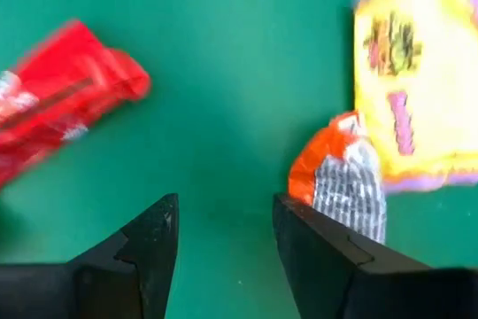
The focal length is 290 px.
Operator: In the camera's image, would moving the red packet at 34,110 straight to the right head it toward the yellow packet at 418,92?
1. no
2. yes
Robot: 2
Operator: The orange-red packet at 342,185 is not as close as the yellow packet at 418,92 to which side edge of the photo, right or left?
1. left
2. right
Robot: 2
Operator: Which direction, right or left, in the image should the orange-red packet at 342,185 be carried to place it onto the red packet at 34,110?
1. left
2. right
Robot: 1
